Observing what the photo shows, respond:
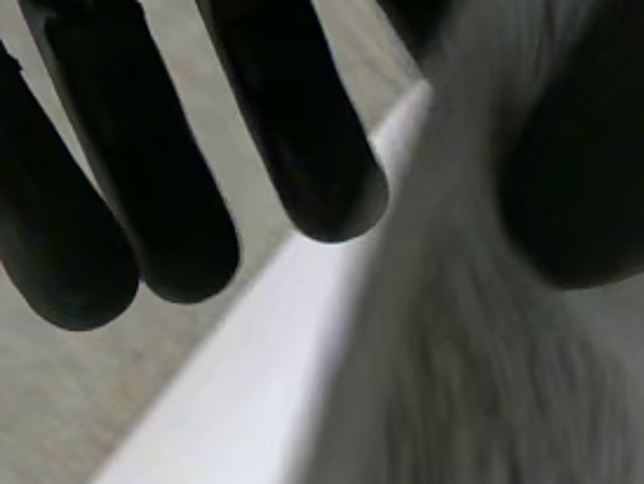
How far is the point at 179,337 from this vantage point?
0.627m

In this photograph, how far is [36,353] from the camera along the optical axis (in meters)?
0.596

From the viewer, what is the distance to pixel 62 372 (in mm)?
601

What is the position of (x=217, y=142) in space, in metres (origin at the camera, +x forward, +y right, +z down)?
(0.637, -0.071, -0.067)

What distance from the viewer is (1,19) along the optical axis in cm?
58.8

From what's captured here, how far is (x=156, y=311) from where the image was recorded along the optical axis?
2.044ft

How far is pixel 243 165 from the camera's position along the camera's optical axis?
2.112ft

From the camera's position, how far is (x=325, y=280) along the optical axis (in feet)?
1.812

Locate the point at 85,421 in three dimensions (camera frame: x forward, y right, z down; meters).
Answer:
(0.607, -0.156, 0.119)

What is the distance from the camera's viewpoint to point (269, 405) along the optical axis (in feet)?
1.571

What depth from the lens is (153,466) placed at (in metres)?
0.535
